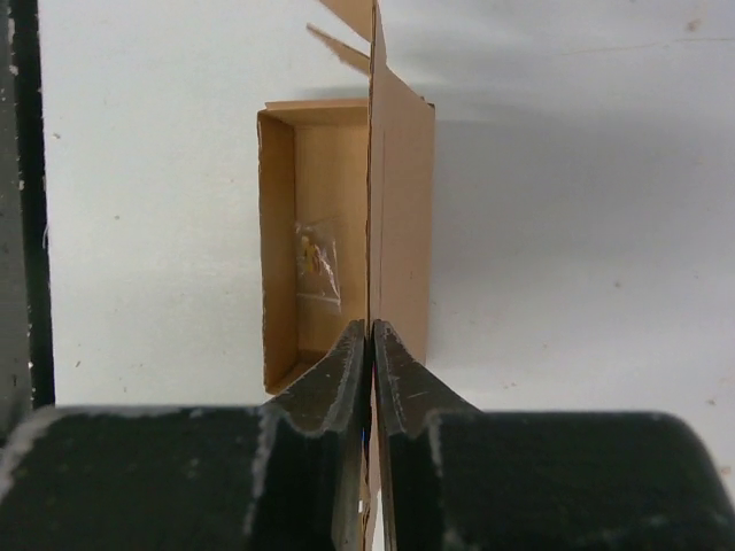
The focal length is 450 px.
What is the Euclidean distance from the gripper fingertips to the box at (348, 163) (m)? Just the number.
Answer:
0.18
